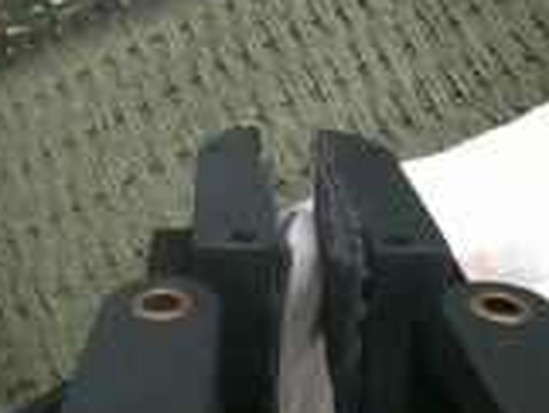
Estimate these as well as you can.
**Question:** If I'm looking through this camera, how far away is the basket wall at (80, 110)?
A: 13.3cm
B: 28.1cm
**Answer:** B

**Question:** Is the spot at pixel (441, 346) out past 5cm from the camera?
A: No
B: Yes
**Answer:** B

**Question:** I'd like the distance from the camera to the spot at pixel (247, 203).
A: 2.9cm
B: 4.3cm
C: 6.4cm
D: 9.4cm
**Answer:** D

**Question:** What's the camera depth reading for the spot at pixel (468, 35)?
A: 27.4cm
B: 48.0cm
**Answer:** A

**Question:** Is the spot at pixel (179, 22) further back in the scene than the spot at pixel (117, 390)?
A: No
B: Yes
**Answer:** B

